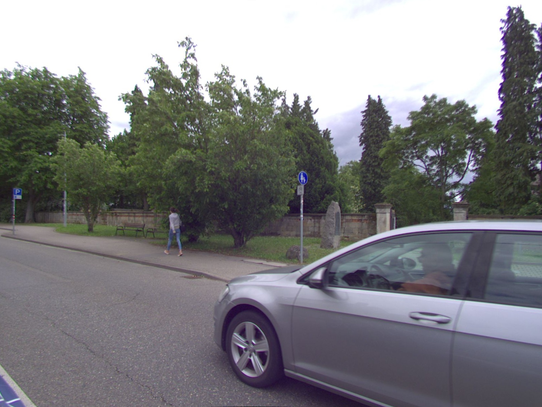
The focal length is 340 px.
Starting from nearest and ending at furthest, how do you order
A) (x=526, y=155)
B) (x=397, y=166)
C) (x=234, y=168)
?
1. (x=234, y=168)
2. (x=526, y=155)
3. (x=397, y=166)

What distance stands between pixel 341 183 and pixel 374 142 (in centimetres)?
3510

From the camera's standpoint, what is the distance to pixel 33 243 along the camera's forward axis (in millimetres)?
18563

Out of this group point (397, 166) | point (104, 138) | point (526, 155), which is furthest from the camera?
point (397, 166)

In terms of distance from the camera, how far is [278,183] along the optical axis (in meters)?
11.8

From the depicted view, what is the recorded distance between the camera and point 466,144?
35.4 m

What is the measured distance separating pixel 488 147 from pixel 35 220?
52.8 metres

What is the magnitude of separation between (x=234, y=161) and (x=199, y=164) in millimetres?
1353

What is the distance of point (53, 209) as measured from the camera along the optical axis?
37.0 m

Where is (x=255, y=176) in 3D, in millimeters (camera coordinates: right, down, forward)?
(-528, -905, 11664)

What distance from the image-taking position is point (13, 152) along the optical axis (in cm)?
3433

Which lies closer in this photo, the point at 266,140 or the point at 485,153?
the point at 266,140

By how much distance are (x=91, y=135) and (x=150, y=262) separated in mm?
32231

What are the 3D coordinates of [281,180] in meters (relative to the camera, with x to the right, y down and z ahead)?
(0.42, -0.89, 13.69)

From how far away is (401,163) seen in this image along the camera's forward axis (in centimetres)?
4301

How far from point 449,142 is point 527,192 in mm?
10030

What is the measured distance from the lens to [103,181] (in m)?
21.8

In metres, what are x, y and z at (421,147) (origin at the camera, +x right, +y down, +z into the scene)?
(18.43, -6.71, 42.55)

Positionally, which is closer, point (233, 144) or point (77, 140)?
point (233, 144)

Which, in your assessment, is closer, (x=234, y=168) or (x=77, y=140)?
(x=234, y=168)

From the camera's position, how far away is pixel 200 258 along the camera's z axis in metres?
12.6

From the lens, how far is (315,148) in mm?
19073

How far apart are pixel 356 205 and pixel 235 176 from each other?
386 inches
